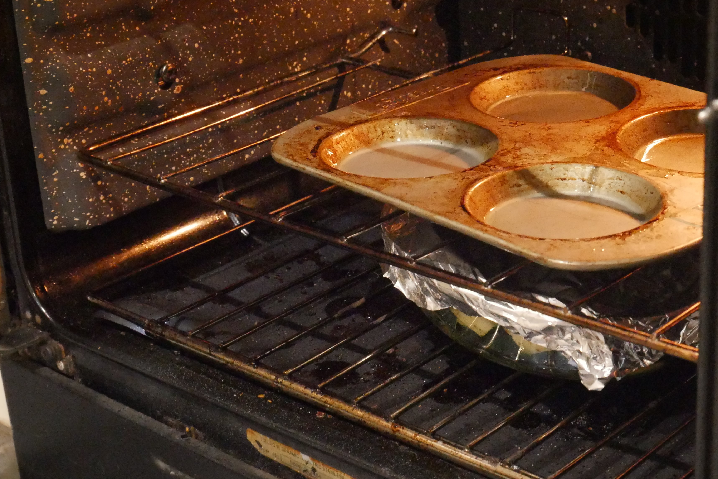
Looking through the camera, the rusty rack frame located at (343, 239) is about 32.4 inches away.
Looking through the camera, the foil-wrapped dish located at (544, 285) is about 33.8 inches away.
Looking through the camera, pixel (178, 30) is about 37.2 inches away.
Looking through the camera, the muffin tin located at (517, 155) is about 34.3 inches away.
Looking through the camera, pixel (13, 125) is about 35.3 inches away.
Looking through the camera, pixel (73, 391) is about 36.9 inches away.
